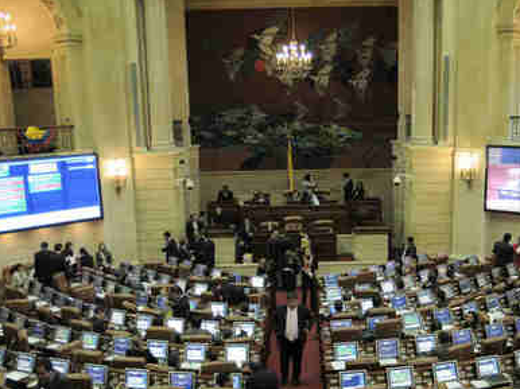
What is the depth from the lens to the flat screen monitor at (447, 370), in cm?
1027.7
